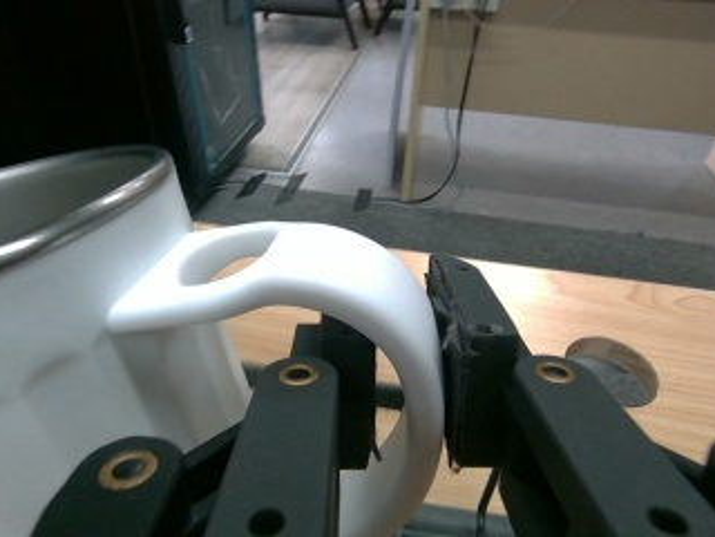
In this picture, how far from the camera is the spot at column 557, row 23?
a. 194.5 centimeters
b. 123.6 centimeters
b
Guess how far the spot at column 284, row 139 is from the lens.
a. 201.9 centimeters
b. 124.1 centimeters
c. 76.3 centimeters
a
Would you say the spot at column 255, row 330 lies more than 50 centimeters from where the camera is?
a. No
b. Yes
a
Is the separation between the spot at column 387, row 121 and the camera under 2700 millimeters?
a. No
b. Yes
b
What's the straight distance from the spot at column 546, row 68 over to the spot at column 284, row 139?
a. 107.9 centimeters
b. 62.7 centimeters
a
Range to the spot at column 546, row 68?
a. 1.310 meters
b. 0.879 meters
a
